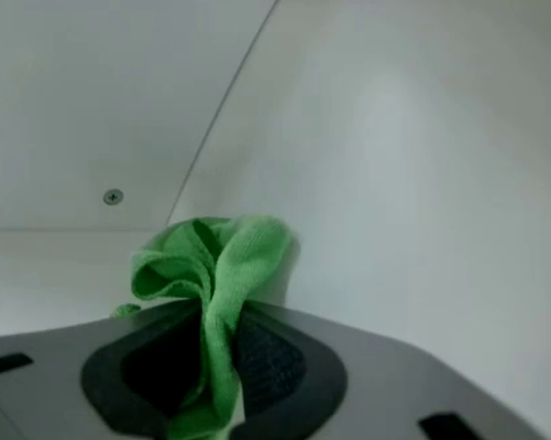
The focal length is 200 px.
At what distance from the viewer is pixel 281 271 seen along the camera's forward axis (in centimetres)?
11.8

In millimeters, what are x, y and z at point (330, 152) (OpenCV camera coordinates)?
(30, -34, 104)

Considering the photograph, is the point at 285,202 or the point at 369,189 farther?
the point at 285,202

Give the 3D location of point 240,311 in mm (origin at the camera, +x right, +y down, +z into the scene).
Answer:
(-16, 47, 98)

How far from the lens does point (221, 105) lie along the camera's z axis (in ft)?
0.45

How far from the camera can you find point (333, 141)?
0.337 ft

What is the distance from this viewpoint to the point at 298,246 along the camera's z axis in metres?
0.11

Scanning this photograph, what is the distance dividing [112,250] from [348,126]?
0.18 metres

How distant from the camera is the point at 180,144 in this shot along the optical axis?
13.3cm

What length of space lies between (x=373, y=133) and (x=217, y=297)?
11.0 centimetres

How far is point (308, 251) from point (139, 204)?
132 millimetres

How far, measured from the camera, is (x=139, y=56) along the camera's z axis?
75 mm

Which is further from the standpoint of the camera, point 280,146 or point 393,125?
point 280,146

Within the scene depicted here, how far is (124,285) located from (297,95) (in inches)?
6.70

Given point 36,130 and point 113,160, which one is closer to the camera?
point 36,130

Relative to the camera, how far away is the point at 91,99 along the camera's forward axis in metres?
0.07

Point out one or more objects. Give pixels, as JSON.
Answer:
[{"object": "cloth", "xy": [218, 259]}]

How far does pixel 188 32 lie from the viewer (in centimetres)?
8.6
